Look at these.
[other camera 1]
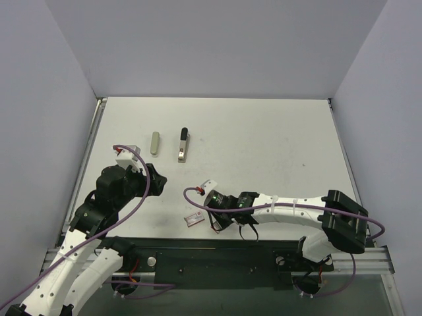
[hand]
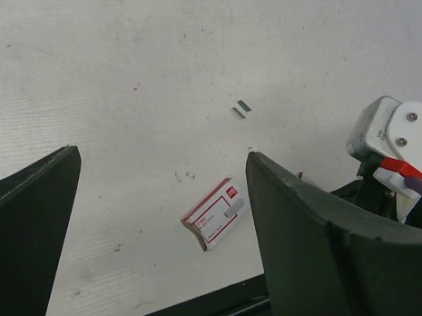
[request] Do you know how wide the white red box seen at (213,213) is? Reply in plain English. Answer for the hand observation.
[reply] The breadth of the white red box seen at (213,213) is about 4.0 cm.
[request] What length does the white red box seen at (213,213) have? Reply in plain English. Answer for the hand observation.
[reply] Tip to tip, the white red box seen at (213,213) measures about 6.0 cm.
